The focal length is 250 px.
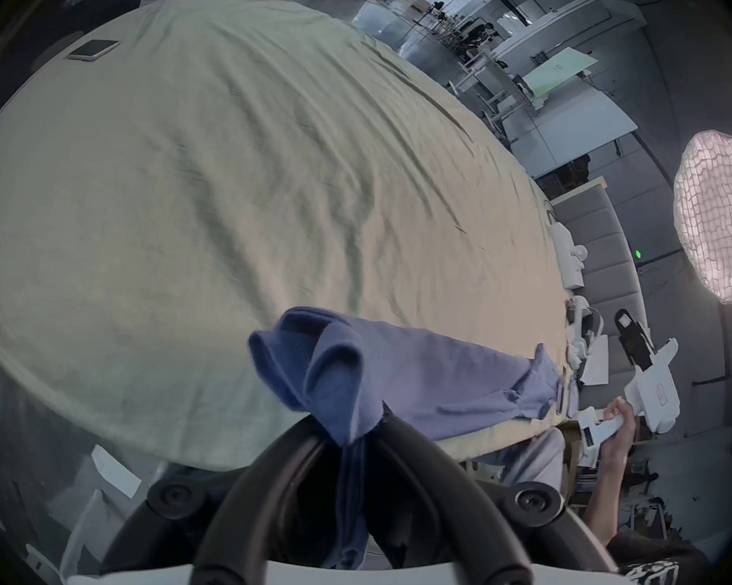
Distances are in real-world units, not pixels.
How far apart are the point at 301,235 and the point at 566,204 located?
150.5 cm

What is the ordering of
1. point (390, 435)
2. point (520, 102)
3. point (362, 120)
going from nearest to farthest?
point (390, 435)
point (362, 120)
point (520, 102)

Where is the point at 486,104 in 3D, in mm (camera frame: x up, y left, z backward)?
(3310, -2131, -3197)

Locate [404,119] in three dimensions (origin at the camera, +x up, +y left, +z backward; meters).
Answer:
(0.365, -0.083, -0.436)

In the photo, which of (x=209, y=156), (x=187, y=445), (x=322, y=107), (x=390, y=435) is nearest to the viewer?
(x=390, y=435)

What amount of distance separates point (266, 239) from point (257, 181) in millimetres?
71

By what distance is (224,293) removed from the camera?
0.19m

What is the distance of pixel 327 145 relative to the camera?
0.976 ft

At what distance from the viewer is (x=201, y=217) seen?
192 mm

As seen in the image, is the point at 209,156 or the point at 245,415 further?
the point at 209,156

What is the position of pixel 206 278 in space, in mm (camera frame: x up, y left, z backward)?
(12, 138, -186)

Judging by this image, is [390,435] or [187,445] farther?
[187,445]

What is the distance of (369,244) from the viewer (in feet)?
0.96

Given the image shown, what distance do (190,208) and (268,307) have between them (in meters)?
0.12

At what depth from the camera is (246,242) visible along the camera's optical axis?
0.699 ft

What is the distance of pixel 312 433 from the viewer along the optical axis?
0.07m

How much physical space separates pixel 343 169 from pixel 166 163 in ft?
0.71

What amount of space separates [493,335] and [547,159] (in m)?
3.18

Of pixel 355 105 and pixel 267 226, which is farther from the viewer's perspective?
pixel 355 105

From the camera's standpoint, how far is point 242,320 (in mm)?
196

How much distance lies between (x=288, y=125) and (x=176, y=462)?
0.39 metres

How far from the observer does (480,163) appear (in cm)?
59.8

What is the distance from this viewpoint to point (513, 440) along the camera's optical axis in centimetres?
38.1
